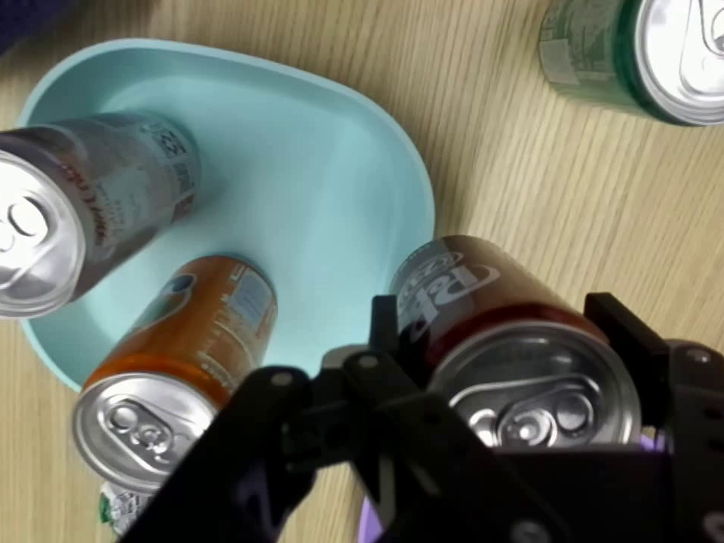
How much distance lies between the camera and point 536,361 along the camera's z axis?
5.22 inches

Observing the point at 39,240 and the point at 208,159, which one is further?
the point at 208,159

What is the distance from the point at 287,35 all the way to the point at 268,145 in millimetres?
52

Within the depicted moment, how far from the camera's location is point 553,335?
0.432 feet

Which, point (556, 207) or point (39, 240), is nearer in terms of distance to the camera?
point (39, 240)

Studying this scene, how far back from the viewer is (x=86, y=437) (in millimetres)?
196

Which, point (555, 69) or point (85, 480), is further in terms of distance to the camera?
point (85, 480)

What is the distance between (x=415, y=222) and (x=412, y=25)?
9.2cm

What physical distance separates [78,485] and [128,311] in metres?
0.134

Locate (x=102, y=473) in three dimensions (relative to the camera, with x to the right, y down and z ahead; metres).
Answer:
(-0.091, 0.072, 0.201)

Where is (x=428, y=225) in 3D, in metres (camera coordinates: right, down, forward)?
(0.031, -0.021, 0.257)

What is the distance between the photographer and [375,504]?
0.113 m

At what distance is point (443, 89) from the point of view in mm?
266

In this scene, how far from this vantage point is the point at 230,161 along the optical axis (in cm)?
27.7

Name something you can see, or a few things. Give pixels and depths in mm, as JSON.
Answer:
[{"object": "teal plate", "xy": [327, 182], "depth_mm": 281}]

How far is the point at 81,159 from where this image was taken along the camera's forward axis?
0.185 m

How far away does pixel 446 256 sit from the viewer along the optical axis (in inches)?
7.22

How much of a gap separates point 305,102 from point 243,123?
0.103 ft
